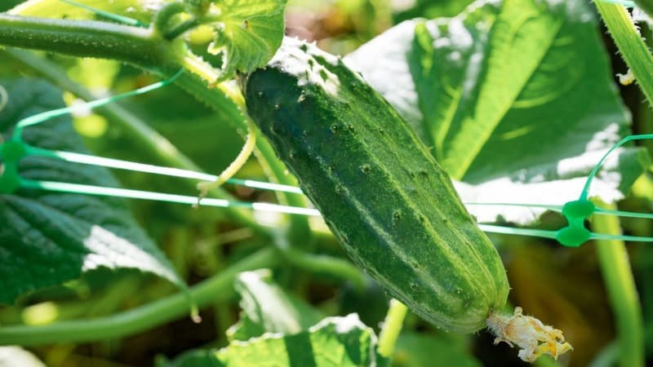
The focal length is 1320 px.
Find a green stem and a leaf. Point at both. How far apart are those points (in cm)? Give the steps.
Green stem: at (242, 119), depth ≈ 44.0 cm
Leaf: at (268, 308), depth ≈ 47.2 cm
Gap in the image plane ≈ 6.6 cm
Depth gap = 47.2 - 44.0 = 3.2 cm
Straight-line distance = √(gap in the image plane² + depth gap²) = √(6.6² + 3.2²) = 7.3 cm
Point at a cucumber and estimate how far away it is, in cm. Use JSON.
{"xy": [378, 187], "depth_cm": 36.3}
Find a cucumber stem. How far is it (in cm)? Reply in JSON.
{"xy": [392, 328], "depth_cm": 44.4}
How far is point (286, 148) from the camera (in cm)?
37.8
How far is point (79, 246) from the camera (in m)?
0.446
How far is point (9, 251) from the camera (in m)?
0.447
